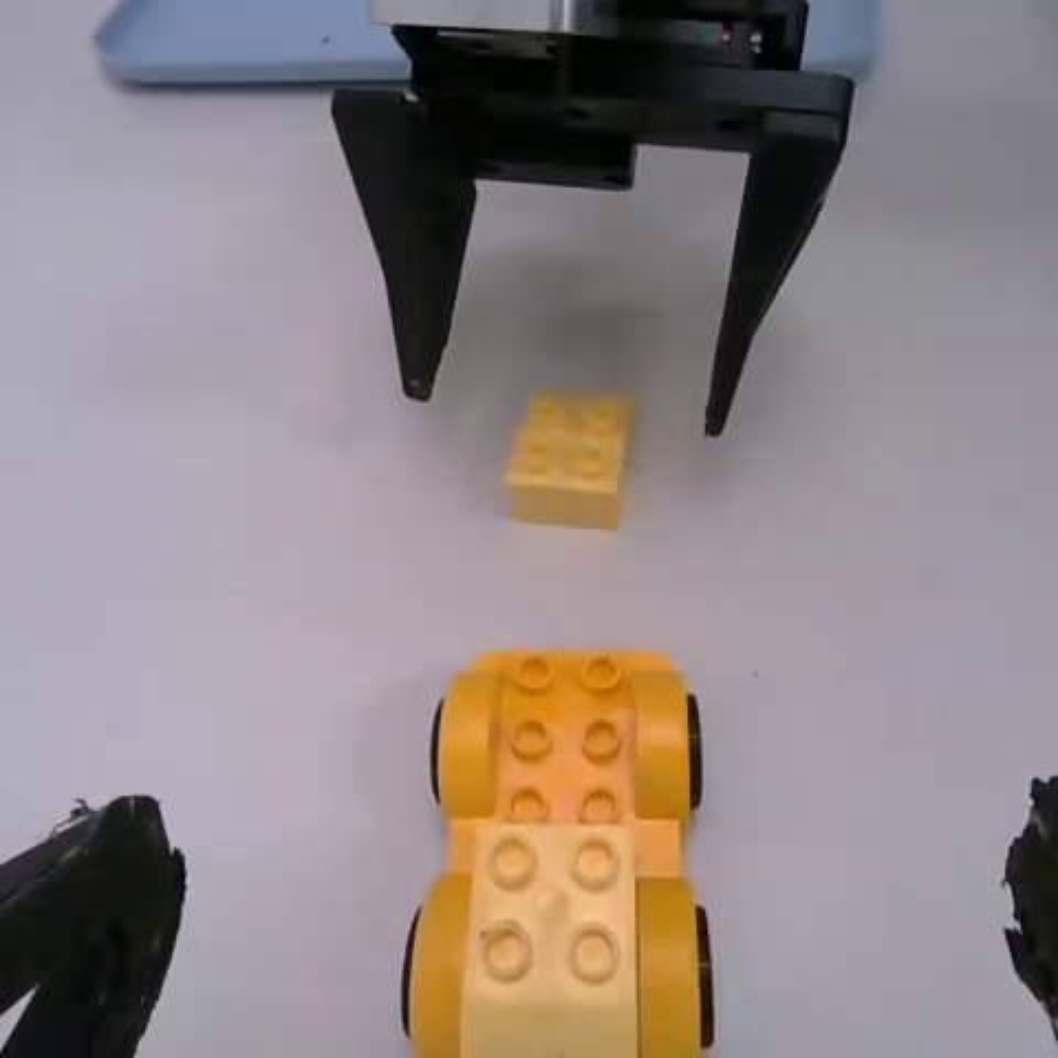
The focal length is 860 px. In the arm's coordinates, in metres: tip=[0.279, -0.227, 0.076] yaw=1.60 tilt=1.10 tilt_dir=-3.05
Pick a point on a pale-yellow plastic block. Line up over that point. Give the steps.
Pale-yellow plastic block: pixel (552, 937)
Going straight down, the gripper lands at: (637, 978)
Offset right in the image ≈ -0.016 m
Offset up in the image ≈ 0.006 m
Image right, in the arm's axes = (cos(yaw), sin(yaw)) = (cos(1.60), sin(1.60)) = (-0.029, 1.000)
Image up, in the arm's axes = (-sin(yaw), cos(yaw)) = (-1.000, -0.029)
Move = offset right * image right + offset up * image up = -0.016 * (-0.029, 1.000) + 0.006 * (-1.000, -0.029) = (-0.006, -0.016) m
Goal = tip + move = (0.279, -0.227) + (-0.006, -0.016) = (0.273, -0.243) m
Distance to move = sqrt((-0.006)^2 + (-0.016)^2) = 0.017 m
Already lined up (within 0.02 m)? 0.017 < 0.02, so yes
